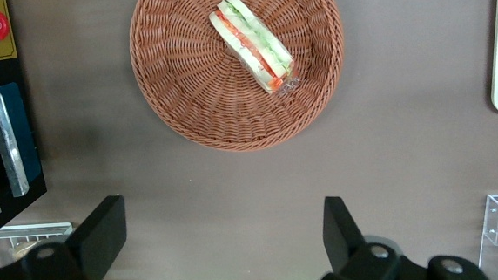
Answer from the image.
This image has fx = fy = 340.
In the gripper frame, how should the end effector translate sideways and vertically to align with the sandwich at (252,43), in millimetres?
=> right: 13 mm and up: 71 mm
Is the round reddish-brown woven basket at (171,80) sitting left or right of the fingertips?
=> left
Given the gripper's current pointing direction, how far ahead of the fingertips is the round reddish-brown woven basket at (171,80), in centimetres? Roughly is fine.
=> 36 cm
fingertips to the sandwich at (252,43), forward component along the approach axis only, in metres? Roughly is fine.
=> 0.27 m
